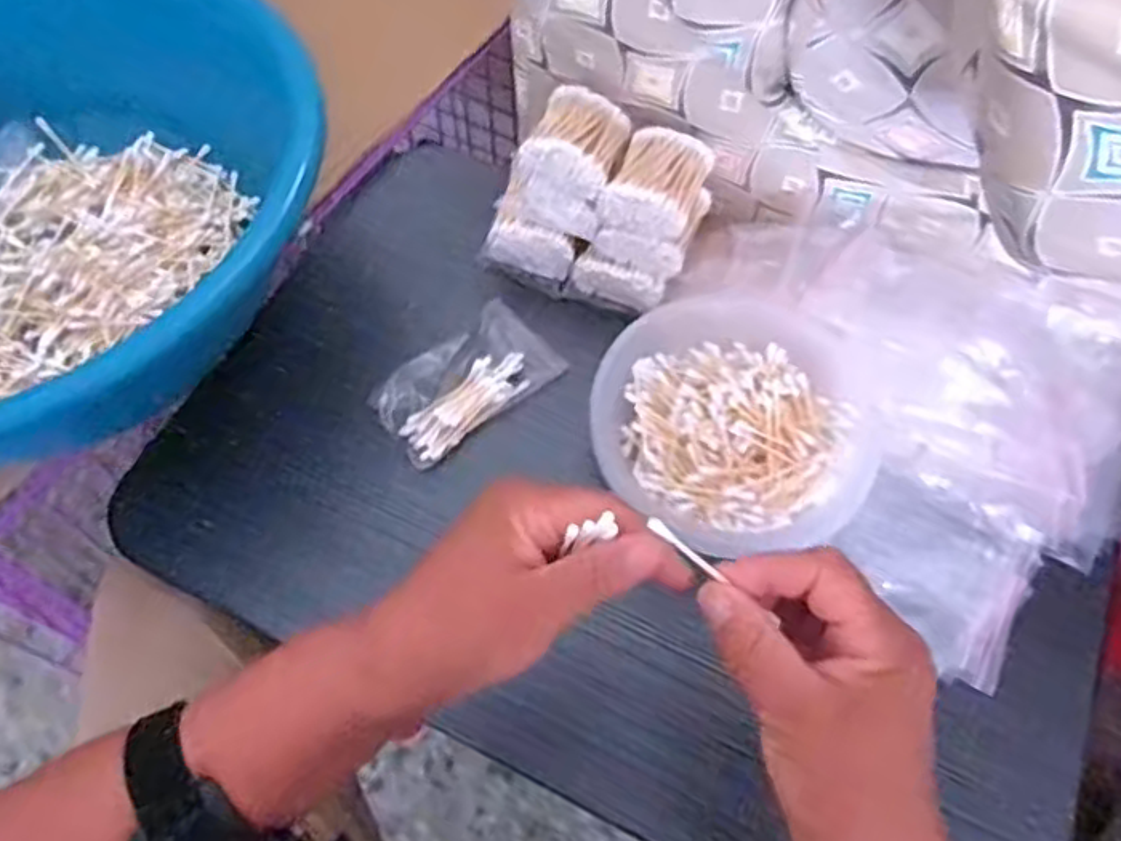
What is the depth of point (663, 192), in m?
0.58
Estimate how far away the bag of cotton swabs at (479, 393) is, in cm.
60.8
